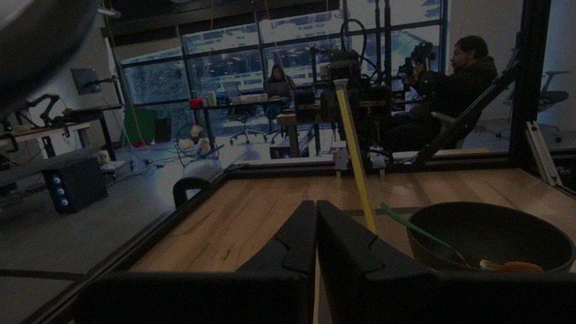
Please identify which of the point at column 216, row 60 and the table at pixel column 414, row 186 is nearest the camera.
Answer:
The table at pixel column 414, row 186 is the nearer one.
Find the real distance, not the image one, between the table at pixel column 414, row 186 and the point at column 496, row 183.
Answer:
Looks like 167 mm.
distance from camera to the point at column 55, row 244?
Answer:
Maybe 2508 mm.
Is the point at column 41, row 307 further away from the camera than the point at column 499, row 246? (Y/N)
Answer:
Y
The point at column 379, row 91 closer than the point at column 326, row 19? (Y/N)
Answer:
Y
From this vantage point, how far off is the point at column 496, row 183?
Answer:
Maybe 613 mm.
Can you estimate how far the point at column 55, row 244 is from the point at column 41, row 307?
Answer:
My estimate is 959 mm.
